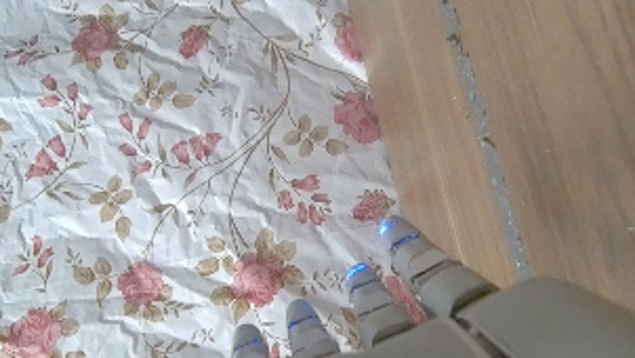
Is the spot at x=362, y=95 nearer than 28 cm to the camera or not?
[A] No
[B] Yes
A
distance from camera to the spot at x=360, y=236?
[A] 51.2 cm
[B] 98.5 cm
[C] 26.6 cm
A
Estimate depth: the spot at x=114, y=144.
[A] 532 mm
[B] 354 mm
A
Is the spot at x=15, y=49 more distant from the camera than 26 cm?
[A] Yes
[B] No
A
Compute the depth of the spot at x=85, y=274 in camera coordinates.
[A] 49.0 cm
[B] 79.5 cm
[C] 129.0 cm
A
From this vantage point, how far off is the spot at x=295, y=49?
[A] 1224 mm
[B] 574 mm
B
